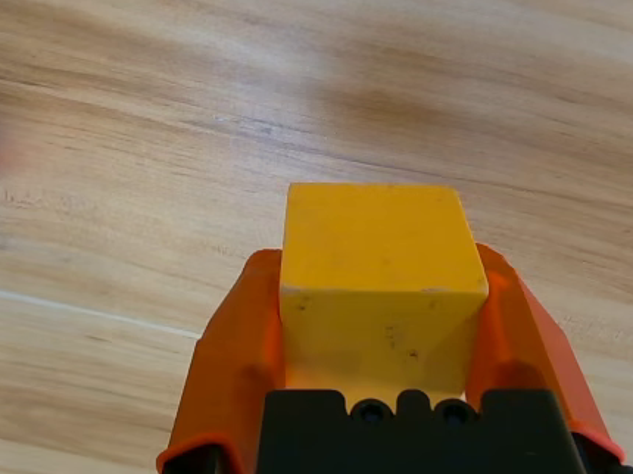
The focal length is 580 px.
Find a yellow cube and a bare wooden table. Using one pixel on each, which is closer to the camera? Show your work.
Yellow cube: pixel (382, 273), depth ≈ 11.5 cm
Bare wooden table: pixel (539, 46), depth ≈ 20.4 cm
Compare the depths: 11.5 < 20.4
Closer to the camera: yellow cube
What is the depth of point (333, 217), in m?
0.13
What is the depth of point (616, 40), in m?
0.20
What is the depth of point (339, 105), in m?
0.21
